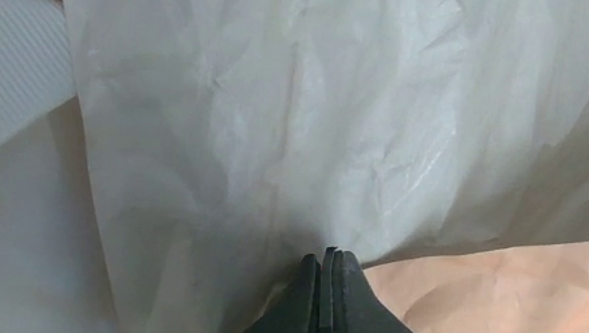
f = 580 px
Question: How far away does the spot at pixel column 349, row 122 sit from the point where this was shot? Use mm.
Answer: Somewhere near 149 millimetres.

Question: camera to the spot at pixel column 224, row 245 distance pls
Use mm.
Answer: I'd say 136 millimetres.

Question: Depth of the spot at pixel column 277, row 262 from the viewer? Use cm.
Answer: Around 14.4 centimetres.

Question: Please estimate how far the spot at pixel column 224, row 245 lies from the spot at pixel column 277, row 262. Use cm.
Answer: My estimate is 1.6 centimetres.

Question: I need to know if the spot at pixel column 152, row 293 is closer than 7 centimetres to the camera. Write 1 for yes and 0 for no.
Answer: 0

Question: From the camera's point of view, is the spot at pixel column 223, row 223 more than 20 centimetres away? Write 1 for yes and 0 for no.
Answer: 0

